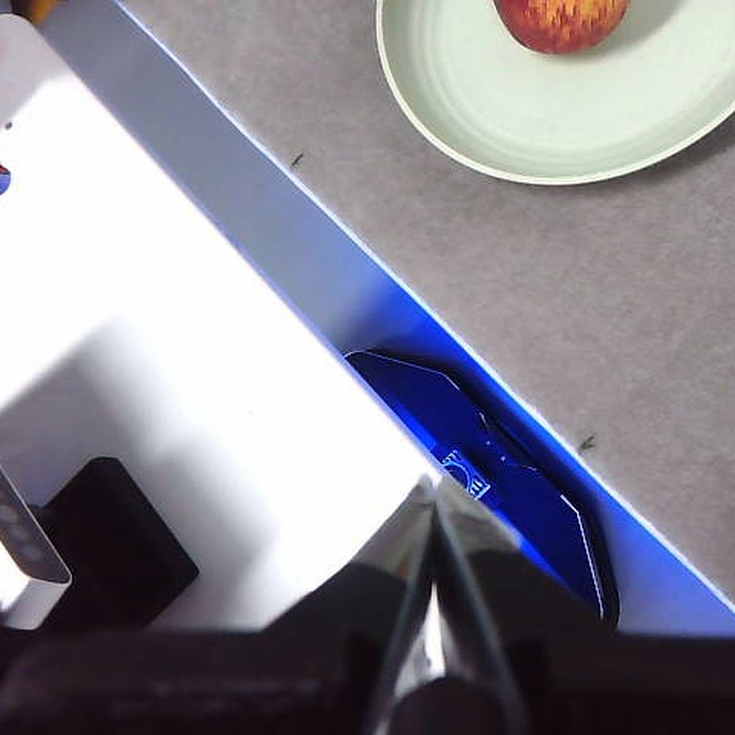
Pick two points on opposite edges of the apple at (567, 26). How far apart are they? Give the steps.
Actual size ≈ 4.9 cm
Opposite edges: (507, 26), (614, 26)
Apparent size = 614 − 507 = 107 px
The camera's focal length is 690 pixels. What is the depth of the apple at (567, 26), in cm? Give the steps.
Depth = focal length × actual size ÷ apparent size = 690 × 4.9 ÷ 107 = 31.6 cm
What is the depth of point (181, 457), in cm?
37.2
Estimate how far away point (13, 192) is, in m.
0.43
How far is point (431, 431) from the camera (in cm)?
95.7
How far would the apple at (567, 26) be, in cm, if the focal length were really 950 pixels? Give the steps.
Depth = focal length × actual size ÷ apparent size = 950 × 4.9 ÷ 107 = 43.5 cm
